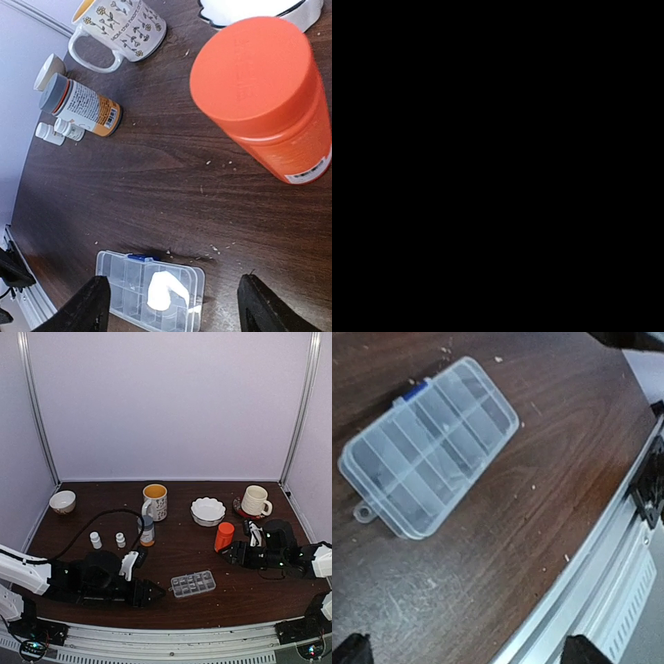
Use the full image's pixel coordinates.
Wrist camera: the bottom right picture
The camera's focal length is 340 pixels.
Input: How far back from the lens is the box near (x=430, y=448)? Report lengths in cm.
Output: ~20.0 cm
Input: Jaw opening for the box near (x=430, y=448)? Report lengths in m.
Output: ~0.065 m
